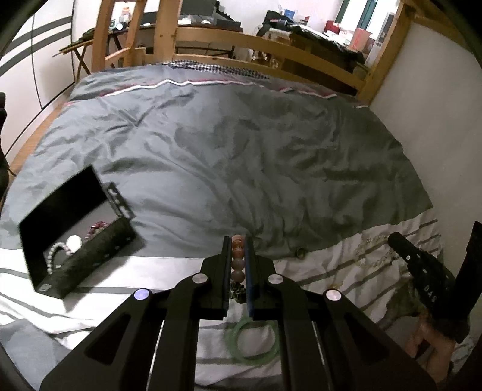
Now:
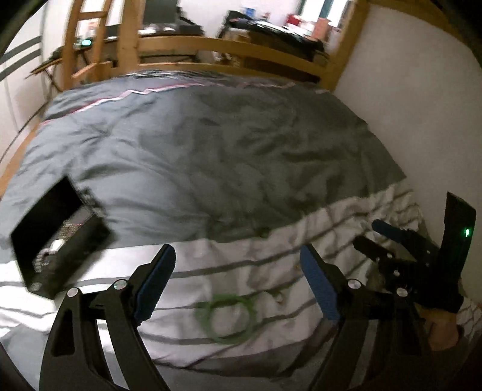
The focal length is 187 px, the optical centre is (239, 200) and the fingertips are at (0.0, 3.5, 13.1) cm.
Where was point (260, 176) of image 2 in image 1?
[300, 191]
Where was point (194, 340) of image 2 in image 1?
[219, 360]
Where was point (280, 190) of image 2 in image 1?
[320, 209]
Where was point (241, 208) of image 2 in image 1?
[280, 225]
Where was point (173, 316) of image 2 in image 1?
[201, 336]
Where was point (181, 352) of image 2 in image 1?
[205, 371]
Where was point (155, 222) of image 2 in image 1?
[188, 232]
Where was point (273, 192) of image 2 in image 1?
[313, 210]
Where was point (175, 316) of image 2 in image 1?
[204, 336]
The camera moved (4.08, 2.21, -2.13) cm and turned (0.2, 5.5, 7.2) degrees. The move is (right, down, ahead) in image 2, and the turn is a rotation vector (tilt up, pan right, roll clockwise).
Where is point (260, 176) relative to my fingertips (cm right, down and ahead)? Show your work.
Match in image 1: (300, 191)
Lens distortion: too large to triangulate
Depth by eye: about 37.8 cm
Right of the camera: about 4.2 cm
Down from the camera: about -5.0 cm
Offset = (right, down, depth) - fingertips = (4.2, -5.0, 37.8) - (0.0, 3.5, 13.1) = (4.2, -8.5, 24.7) cm
Between the fingers? no
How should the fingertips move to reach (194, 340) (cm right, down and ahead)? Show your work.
Match in image 1: (219, 360)
Lens distortion: too large to triangulate
Depth by eye: about 18.4 cm
Right of the camera: about -5.8 cm
Down from the camera: about 18.1 cm
Offset = (right, down, depth) - fingertips = (-5.8, 18.1, 18.4) - (0.0, 3.5, 13.1) = (-5.8, 14.6, 5.3) cm
Between the fingers? no
